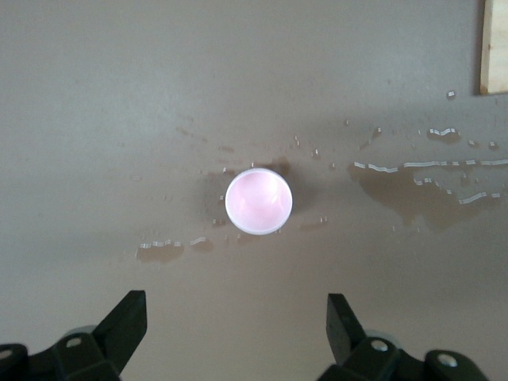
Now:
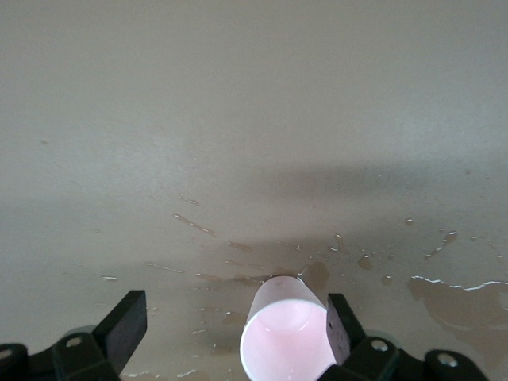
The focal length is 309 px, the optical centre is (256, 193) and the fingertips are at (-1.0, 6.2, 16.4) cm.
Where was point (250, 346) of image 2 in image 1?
[232, 205]
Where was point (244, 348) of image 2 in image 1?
[228, 205]
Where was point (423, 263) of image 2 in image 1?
[358, 153]
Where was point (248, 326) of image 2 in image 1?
[230, 189]
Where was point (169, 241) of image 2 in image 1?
[174, 148]
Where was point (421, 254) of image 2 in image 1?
[356, 146]
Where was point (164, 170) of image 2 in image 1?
[166, 96]
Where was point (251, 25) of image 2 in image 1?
out of view
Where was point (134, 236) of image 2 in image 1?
[149, 147]
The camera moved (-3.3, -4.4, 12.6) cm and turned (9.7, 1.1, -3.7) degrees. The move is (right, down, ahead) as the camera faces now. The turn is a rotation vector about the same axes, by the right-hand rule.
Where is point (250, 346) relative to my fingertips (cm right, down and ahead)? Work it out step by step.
Match in image 1: (232, 205)
Lens distortion: small
Without the rotation = (232, 205) rotated by (-9.7, -1.1, 3.7) degrees = (223, 256)
Disparity in y = 256 - 346 = -90 px
Pixels from centre = 256 - 193 = 63 px
Depth = (focal length * move down - pixels from centre * move ahead) / disparity = (309 * (-4.4) - 63 * 12.6) / (-90) = (-1359.6 - 793.8) / (-90) = -2153.4 / (-90) = 23.9 cm
Right of the camera = (x - centre x) * depth / focal length = (250 - 256) * 23.9 / 309 = -0.5 cm
Down from the camera = (y - centre y) * depth / focal length = (346 - 193) * 23.9 / 309 = 11.8 cm
From the fingertips = (right, down, depth) - fingertips = (-0.5, 11.8, 23.9) - (-1.0, 6.2, 16.4) = (0.5, 5.6, 7.5) cm
Between the fingers? no
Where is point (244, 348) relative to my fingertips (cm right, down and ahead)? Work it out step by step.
Match in image 1: (228, 205)
Lens distortion: small
Without the rotation = (228, 205) rotated by (-9.7, -1.1, 3.7) degrees = (219, 256)
Disparity in y = 256 - 348 = -92 px
Pixels from centre = 256 - 193 = 63 px
Depth = (focal length * move down - pixels from centre * move ahead) / disparity = (309 * (-4.4) - 63 * 12.6) / (-92) = (-1359.6 - 793.8) / (-92) = -2153.4 / (-92) = 23.4 cm
Right of the camera = (x - centre x) * depth / focal length = (244 - 256) * 23.4 / 309 = -0.9 cm
Down from the camera = (y - centre y) * depth / focal length = (348 - 193) * 23.4 / 309 = 11.7 cm
From the fingertips = (right, down, depth) - fingertips = (-0.9, 11.7, 23.4) - (-1.0, 6.2, 16.4) = (0.1, 5.5, 7.0) cm
Between the fingers? no
